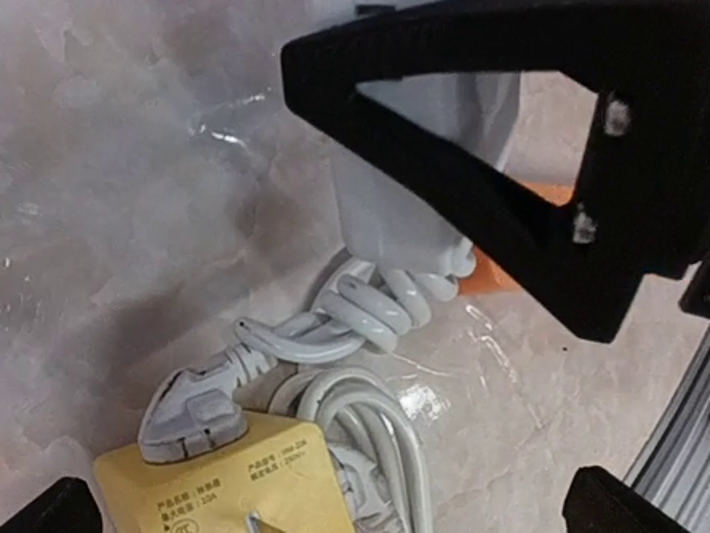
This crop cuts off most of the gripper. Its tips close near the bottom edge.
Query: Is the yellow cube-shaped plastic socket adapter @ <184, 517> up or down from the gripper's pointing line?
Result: down
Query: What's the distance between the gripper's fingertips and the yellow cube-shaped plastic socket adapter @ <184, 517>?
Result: 5.7 centimetres
